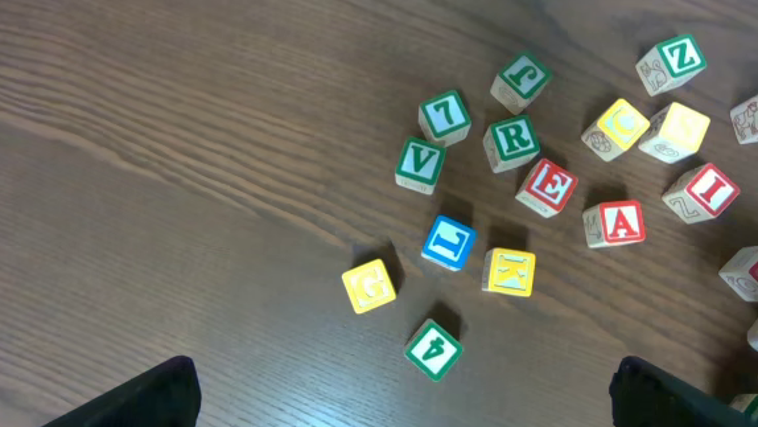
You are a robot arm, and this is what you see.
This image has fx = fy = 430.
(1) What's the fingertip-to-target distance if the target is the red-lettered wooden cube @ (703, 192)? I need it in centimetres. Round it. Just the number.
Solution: 31
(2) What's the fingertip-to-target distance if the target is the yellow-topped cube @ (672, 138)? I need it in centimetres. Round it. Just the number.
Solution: 31
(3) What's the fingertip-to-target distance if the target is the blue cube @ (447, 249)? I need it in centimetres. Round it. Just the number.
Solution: 21
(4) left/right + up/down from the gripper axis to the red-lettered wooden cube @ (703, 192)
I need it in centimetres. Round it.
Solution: right: 22; down: 4
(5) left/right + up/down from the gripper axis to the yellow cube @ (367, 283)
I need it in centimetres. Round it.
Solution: left: 2; down: 9
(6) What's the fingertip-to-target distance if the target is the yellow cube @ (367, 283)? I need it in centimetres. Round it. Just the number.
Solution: 20
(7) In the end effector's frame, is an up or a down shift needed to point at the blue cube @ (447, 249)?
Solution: down
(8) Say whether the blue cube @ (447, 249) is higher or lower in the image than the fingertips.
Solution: higher
